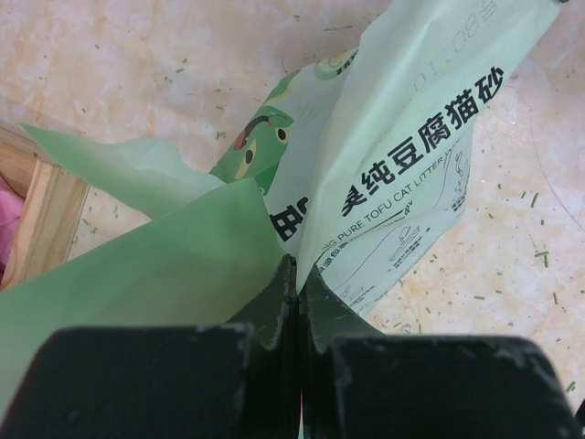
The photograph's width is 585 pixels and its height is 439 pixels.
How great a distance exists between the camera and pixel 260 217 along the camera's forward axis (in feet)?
0.485

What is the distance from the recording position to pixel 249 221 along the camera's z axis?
5.67 inches

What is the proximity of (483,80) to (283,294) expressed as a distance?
0.332 ft

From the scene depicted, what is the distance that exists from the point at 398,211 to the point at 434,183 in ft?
0.075

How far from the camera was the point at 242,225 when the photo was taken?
0.467ft

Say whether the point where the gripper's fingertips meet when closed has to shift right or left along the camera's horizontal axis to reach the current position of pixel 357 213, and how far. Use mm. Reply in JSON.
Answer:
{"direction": "right", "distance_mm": 22}

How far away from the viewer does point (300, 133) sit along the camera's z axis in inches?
7.94

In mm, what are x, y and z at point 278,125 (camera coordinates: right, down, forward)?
(-11, -56, 212)

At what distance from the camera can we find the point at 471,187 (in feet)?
1.002

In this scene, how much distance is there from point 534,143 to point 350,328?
0.298m

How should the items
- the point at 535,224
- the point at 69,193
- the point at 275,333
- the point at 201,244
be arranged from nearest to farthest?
the point at 275,333, the point at 201,244, the point at 535,224, the point at 69,193

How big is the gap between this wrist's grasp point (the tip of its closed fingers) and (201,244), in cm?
4.1

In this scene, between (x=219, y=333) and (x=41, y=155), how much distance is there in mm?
356

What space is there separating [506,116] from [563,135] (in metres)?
0.048

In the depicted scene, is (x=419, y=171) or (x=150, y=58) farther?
(x=150, y=58)

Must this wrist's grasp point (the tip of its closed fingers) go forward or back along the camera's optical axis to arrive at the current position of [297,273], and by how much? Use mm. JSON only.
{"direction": "back", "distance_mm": 32}

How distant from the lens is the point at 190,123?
1.090 feet

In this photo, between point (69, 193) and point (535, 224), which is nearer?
point (535, 224)

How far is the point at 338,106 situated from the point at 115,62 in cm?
31.2

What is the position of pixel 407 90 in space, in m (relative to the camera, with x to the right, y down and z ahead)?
(0.035, -0.041, 0.112)

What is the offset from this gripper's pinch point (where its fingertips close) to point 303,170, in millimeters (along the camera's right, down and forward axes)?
(3, -45, 41)

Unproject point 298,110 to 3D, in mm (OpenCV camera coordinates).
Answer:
(1, -65, 210)

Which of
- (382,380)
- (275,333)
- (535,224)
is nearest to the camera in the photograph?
(382,380)

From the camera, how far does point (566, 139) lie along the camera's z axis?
29.1 cm

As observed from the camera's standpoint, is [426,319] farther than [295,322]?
Yes

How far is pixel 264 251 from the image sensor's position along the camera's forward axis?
147mm

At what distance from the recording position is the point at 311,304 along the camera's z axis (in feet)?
0.309
